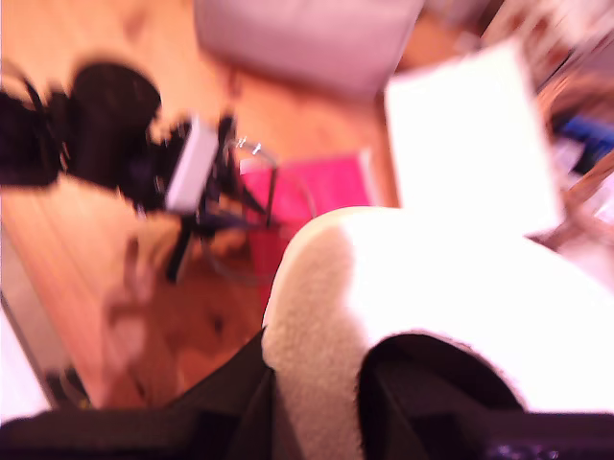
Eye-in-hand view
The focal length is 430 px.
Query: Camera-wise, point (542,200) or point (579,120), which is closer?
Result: Point (542,200).
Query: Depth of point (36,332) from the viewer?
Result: 459 mm.
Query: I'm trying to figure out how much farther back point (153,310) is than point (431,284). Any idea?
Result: 388 mm.
